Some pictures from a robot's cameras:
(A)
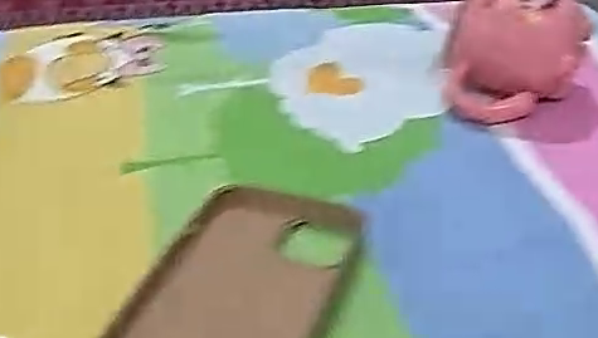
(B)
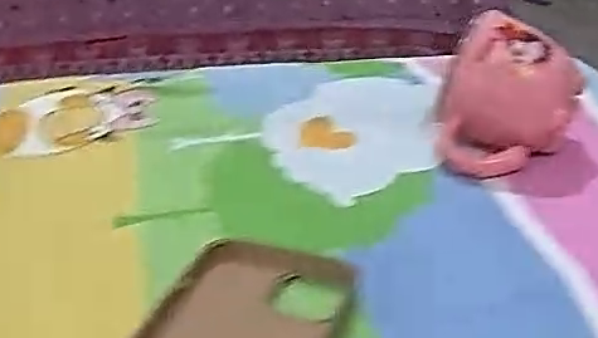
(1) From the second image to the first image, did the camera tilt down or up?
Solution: down
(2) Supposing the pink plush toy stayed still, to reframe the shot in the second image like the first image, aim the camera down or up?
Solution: down
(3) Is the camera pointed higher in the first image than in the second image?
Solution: no
